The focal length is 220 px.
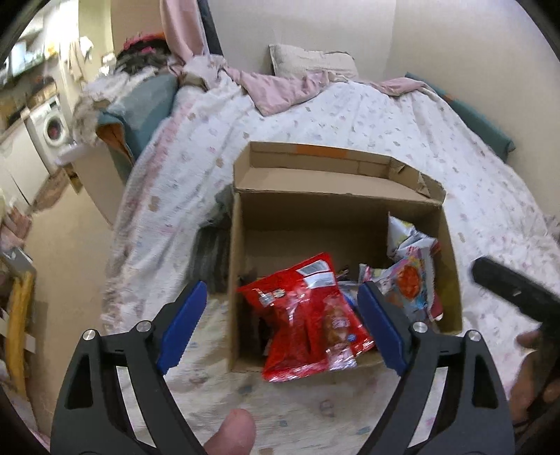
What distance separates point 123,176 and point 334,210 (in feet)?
1.452

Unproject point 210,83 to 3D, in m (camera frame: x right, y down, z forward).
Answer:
(-0.242, -0.477, 0.589)

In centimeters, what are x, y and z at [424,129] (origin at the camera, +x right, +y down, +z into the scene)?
(59.9, -40.1, 69.8)

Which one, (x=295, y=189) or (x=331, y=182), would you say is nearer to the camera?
(x=295, y=189)

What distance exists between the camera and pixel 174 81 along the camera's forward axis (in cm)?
54.9

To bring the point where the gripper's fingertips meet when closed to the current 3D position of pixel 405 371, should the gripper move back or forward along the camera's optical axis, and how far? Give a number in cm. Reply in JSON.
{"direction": "back", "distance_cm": 8.0}

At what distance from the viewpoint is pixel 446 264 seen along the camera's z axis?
0.751ft

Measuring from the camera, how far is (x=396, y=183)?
0.355 metres

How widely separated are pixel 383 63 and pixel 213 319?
1995mm

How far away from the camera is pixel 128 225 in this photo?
34.3cm

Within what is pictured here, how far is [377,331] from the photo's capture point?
8.1 cm

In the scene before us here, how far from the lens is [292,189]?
23.2 cm

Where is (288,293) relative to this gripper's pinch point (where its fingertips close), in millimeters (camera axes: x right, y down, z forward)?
(7, 27, 56)

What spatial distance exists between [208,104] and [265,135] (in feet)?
0.578

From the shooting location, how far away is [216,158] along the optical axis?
1.496 ft

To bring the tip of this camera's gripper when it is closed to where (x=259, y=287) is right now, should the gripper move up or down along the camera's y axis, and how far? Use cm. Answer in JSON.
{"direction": "down", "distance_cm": 2.4}

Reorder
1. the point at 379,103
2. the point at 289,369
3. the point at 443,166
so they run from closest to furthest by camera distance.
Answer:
the point at 289,369, the point at 443,166, the point at 379,103

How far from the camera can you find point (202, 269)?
28.0 cm

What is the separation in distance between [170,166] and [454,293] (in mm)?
508

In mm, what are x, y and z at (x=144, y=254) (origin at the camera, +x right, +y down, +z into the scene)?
(-222, 49, 296)

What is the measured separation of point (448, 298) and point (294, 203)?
0.812 ft

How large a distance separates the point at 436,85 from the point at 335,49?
2.527 feet

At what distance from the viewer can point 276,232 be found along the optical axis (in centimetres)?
31.8

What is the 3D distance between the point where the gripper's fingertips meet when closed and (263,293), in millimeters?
67

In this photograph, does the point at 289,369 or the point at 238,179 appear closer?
the point at 289,369

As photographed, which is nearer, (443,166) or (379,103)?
(443,166)

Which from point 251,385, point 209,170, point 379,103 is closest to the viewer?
point 251,385
